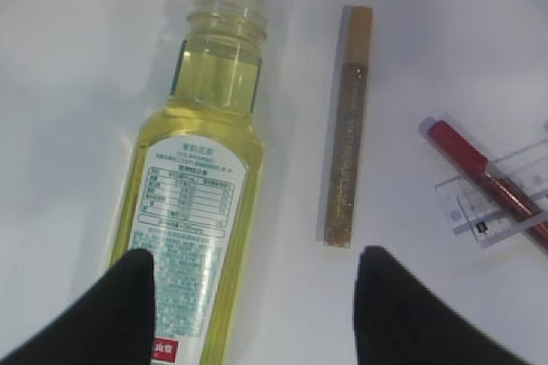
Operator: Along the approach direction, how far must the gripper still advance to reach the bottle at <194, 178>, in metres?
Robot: 0.113 metres.
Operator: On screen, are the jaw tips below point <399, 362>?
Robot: No.
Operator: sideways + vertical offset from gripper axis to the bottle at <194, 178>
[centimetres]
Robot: It's 2.5 centimetres left and 2.7 centimetres down.
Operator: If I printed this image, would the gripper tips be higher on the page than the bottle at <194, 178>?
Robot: No.
